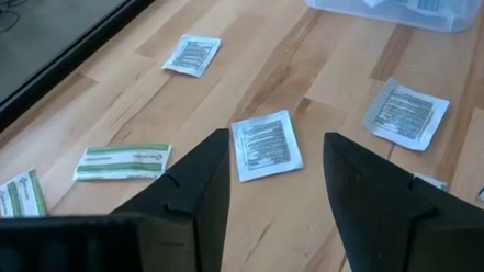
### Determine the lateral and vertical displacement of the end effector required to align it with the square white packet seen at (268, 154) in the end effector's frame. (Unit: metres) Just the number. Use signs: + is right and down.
0.006, 0.097

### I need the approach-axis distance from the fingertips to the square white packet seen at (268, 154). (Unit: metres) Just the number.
0.157

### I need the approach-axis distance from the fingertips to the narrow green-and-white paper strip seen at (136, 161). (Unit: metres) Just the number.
0.173

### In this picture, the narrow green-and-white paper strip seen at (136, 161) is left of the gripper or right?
left

